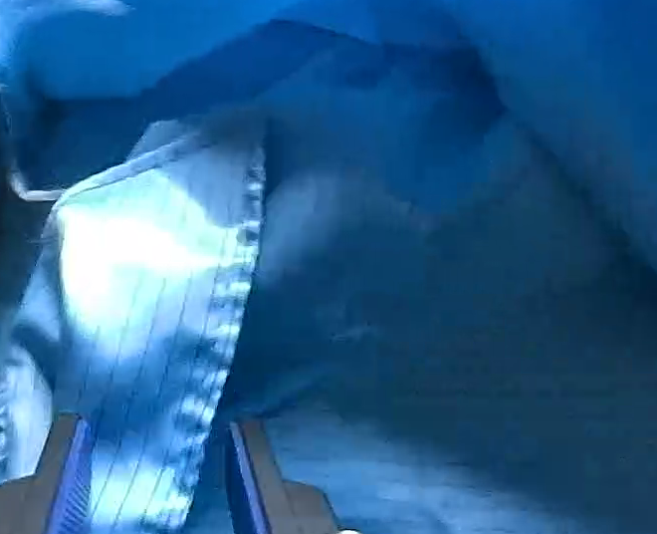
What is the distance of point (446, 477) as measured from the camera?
0.414ft

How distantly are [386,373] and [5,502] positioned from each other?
0.281 feet

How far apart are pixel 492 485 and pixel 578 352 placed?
0.118 feet

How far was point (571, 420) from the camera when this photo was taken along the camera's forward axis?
0.419ft

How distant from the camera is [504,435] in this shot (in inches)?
5.06

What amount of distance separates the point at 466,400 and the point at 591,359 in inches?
1.25

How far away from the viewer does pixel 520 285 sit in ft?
0.461

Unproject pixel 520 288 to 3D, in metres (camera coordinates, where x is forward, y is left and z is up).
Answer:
(0.140, -0.046, -0.005)

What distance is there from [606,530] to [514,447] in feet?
0.098

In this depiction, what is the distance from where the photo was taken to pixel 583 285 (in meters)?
0.140

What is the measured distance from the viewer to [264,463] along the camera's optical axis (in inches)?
3.97

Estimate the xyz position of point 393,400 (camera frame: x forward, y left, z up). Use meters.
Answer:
(0.135, -0.015, -0.029)

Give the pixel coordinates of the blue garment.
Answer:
(454, 57)

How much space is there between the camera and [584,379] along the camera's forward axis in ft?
0.430

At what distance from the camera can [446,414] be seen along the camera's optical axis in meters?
0.132
